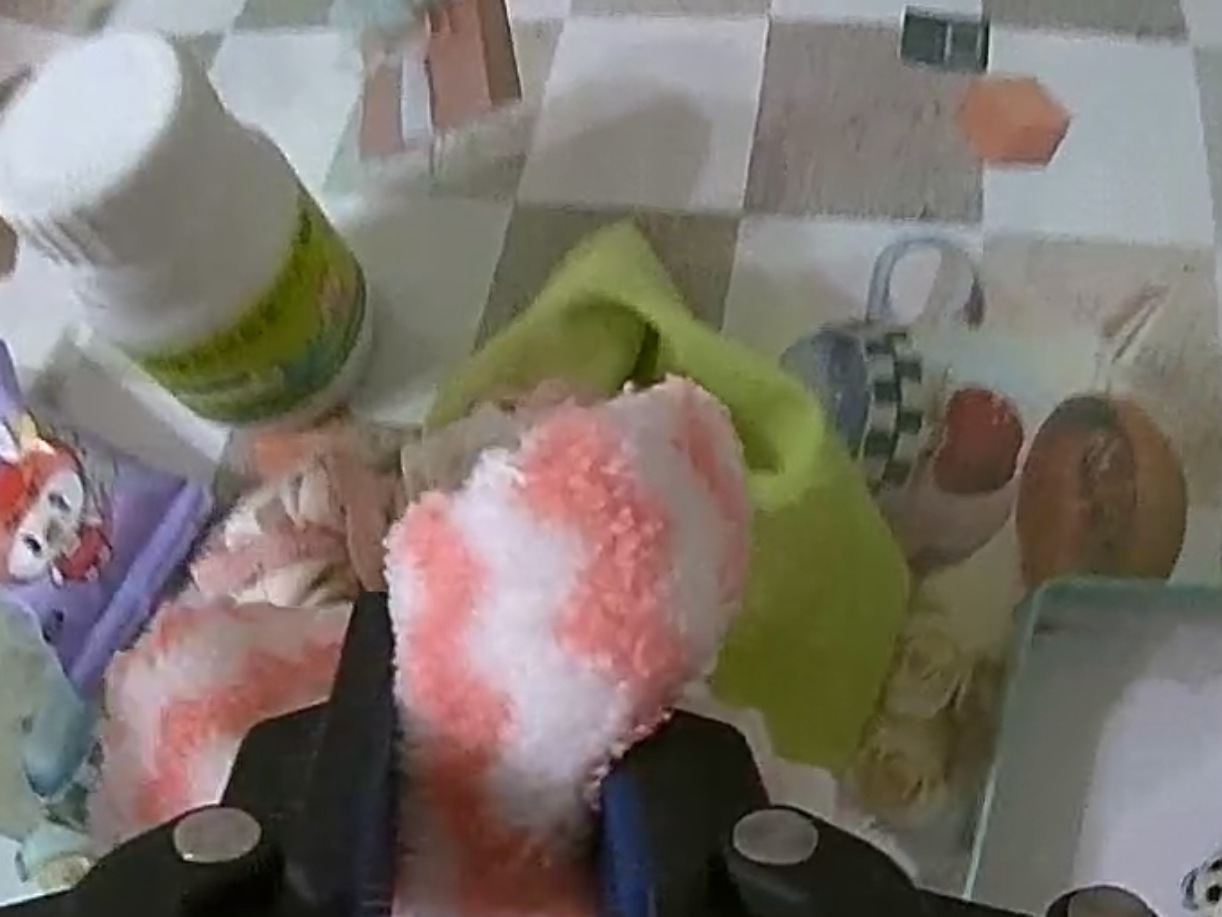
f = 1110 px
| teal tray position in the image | (1053, 651) |
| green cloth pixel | (802, 561) |
